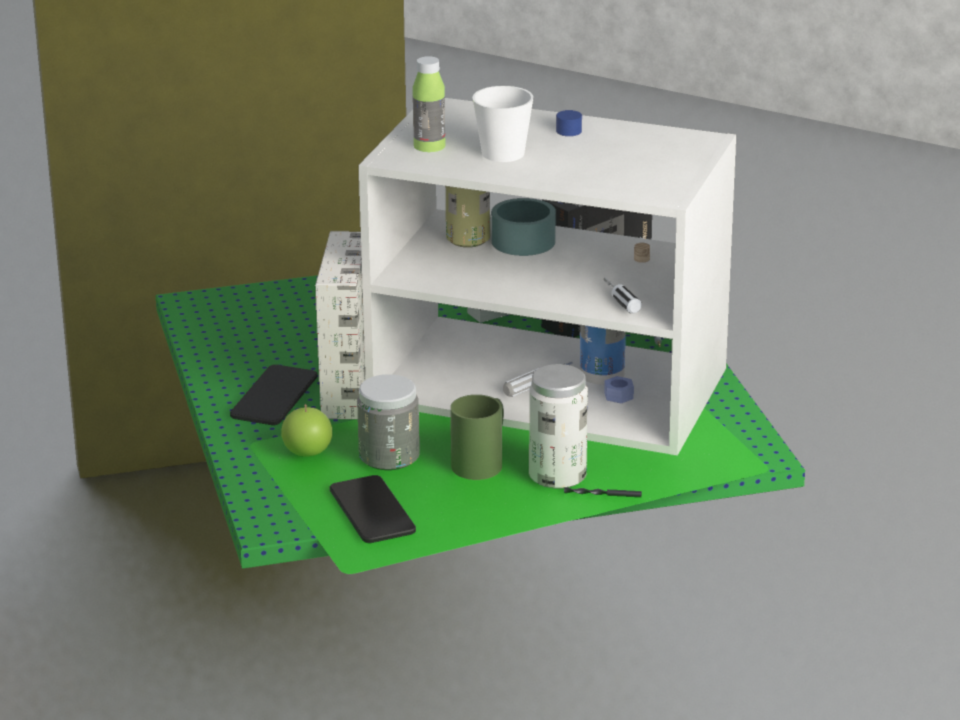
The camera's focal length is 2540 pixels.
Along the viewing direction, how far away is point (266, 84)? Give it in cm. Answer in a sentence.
Relative to the camera, point (266, 84) sits at a depth of 466 cm.

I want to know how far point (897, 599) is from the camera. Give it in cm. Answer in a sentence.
The distance from the camera to point (897, 599) comes out to 455 cm.

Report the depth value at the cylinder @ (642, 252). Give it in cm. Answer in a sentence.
In camera coordinates, the cylinder @ (642, 252) has a depth of 355 cm.

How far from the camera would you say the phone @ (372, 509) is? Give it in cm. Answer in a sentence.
Along the camera's viewing axis, the phone @ (372, 509) is 333 cm out.

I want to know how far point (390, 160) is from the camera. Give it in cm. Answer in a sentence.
The distance from the camera to point (390, 160) is 344 cm.

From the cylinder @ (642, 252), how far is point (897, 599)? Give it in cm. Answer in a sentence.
The actual distance between the cylinder @ (642, 252) and point (897, 599) is close to 127 cm.

